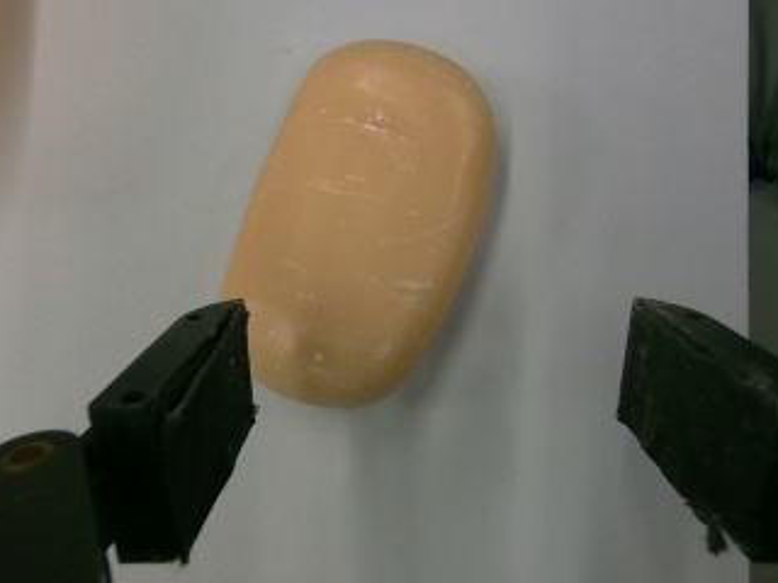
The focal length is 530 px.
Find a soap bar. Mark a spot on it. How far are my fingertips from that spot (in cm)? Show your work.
Where the fingertips would meet: at (439, 326), depth ≈ 11.4 cm
Soap bar: at (365, 210), depth ≈ 12.9 cm
Ahead = object depth - fingertip depth = 12.9 - 11.4 = 1.5 cm
Right of the fingertips ≈ -1.6 cm
Down from the fingertips ≈ -2.7 cm
Straight-line distance = √(ahead² + right² + down²) = √(1.5² + (-1.6)² + (-2.7)²) = 3.5 cm
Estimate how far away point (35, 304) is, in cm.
16.5
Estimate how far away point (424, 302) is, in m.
0.128
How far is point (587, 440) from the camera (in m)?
0.143
